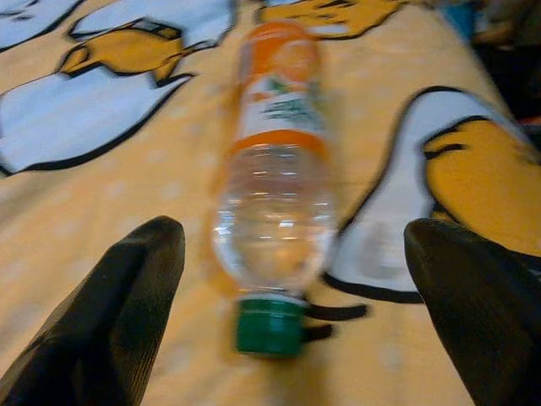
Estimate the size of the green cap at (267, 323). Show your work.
Actual size ~ 2.8 cm
Endpoints: (235, 321), (302, 326)
Apparent size = sqrt((302 - 235)**2 + (326 - 321)**2) = 67 px
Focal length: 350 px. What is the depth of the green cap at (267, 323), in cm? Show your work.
Distance = focal length * actual size / apparent size = 350 * 2.8 / 67 = 14.6 cm
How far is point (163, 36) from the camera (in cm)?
29.6
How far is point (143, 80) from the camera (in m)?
0.257
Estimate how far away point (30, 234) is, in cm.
17.7
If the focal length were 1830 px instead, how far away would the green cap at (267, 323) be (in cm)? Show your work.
Distance = focal length * actual size / apparent size = 1830 * 2.8 / 67 = 76.5 cm
